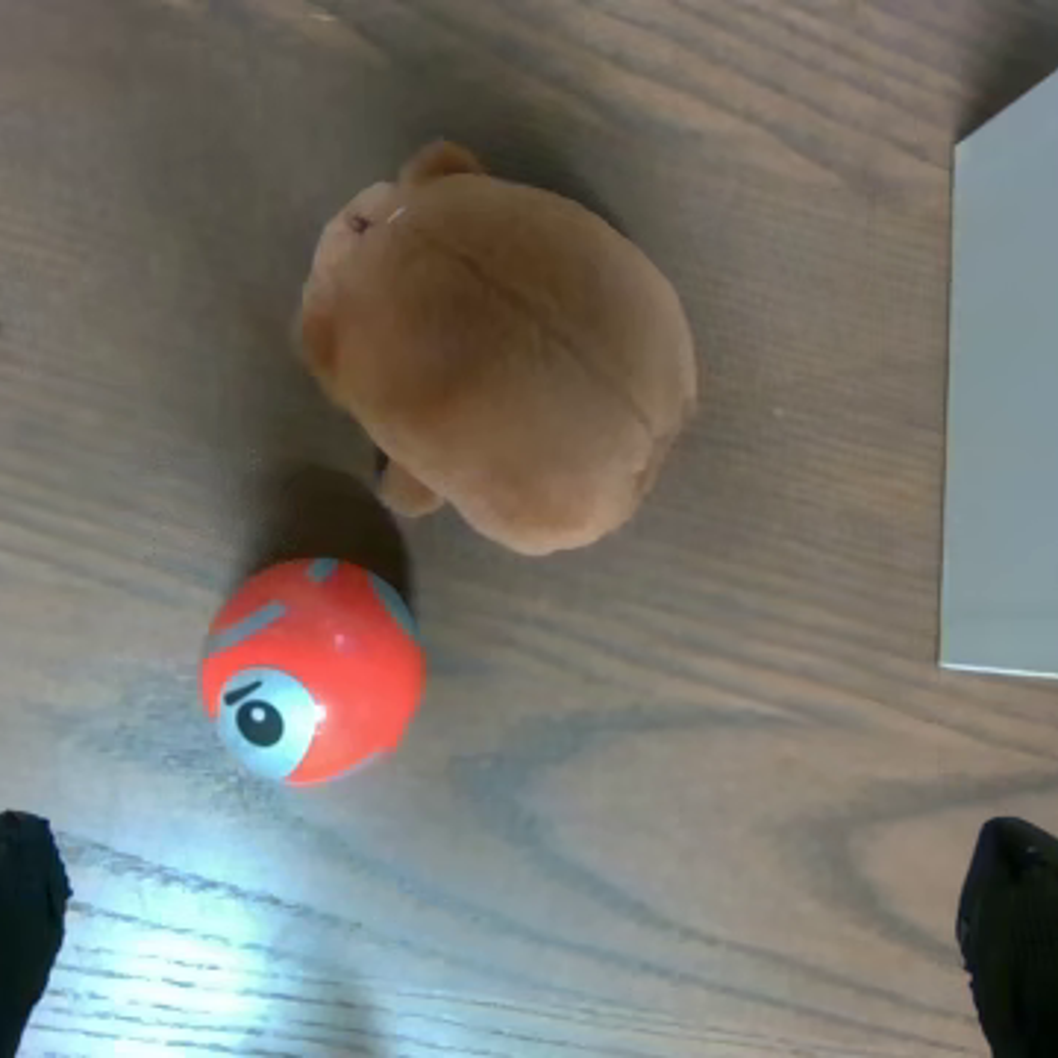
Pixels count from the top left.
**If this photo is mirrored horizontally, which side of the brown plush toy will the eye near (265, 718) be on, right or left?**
Right

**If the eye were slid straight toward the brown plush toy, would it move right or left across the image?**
Right

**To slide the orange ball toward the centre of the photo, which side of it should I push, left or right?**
Left

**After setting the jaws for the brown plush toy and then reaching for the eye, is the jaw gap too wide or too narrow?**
Too wide

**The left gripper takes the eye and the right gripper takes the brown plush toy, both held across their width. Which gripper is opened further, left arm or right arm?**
Right arm

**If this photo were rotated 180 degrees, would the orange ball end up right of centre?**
Yes

